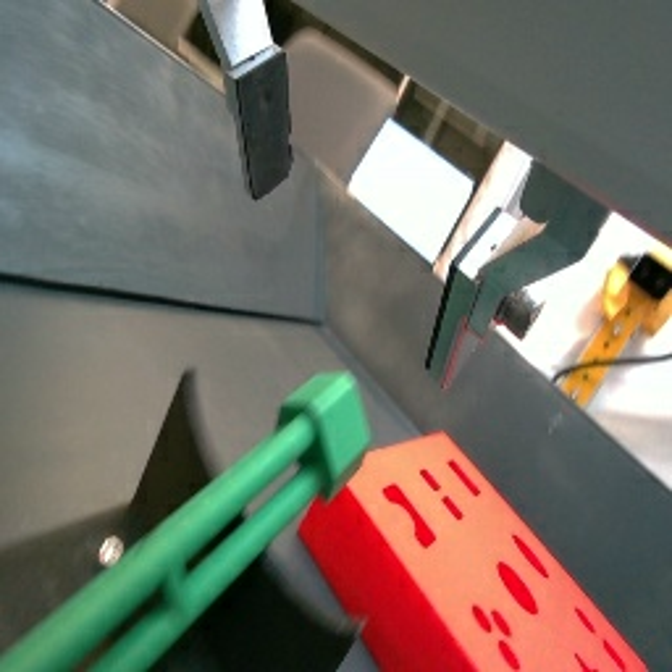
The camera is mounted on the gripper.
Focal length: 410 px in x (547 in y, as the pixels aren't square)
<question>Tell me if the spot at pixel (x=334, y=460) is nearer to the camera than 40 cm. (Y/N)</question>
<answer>Y.</answer>
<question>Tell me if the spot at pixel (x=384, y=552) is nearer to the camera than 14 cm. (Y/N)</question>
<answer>N.</answer>
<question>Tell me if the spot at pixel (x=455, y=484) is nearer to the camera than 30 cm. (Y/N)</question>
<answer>N.</answer>
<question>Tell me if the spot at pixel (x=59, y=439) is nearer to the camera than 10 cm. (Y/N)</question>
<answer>N.</answer>
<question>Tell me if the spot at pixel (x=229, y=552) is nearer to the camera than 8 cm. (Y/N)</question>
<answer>N.</answer>
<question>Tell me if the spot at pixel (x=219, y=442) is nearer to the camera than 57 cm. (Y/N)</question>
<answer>Y.</answer>
